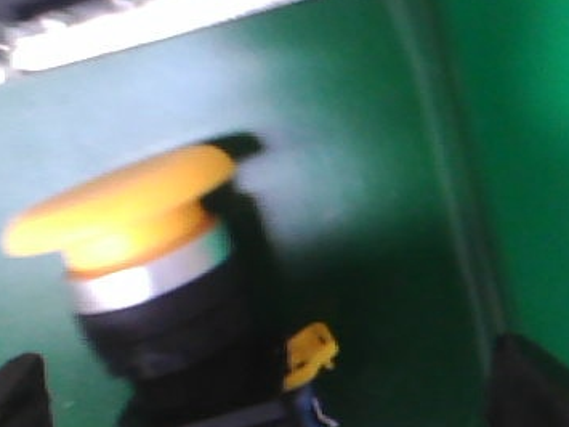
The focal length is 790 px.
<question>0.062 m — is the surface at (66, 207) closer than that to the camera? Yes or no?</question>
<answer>no</answer>
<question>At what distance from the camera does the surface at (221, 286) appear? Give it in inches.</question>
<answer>about 6 in</answer>
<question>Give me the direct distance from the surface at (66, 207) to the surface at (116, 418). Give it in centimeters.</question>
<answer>about 5 cm</answer>
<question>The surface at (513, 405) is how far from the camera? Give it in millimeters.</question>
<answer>about 105 mm</answer>
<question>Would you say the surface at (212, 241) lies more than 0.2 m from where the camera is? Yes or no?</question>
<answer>no</answer>
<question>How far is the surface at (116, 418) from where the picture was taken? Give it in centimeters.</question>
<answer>about 16 cm</answer>
